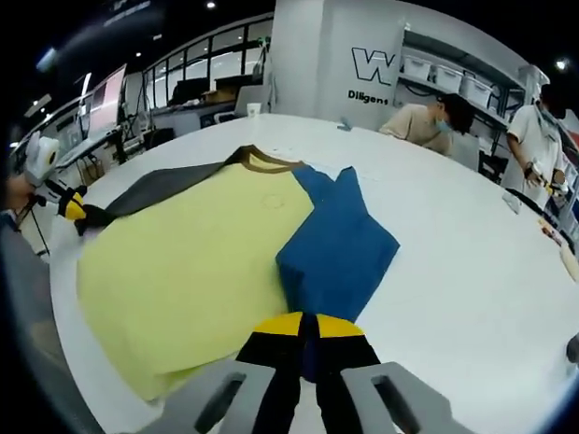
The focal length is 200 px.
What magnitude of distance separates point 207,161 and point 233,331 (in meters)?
0.362

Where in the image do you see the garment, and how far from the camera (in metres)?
(194, 261), 0.164 metres

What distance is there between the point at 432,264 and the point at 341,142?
0.377m

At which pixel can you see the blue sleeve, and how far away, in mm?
[336, 247], 168 mm

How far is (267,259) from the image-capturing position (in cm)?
17.0

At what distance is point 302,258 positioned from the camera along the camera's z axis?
158 mm

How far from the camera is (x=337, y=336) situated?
76 mm

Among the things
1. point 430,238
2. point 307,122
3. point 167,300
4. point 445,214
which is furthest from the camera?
point 307,122

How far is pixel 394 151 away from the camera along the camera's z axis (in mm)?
421

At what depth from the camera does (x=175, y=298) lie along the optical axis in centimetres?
13.4

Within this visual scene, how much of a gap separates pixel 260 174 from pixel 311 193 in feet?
0.290

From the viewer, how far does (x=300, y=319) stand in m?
0.094

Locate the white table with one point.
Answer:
(479, 271)

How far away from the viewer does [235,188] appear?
0.843 ft

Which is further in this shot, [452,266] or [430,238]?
[430,238]

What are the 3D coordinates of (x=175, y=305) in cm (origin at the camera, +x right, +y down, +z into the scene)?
(-9.4, 7.0, 12.9)

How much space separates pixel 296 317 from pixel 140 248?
0.606 ft

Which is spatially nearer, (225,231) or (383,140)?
(225,231)

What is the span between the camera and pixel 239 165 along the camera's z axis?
31.1 centimetres

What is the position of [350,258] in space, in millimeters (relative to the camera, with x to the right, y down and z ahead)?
(52, 35, 161)
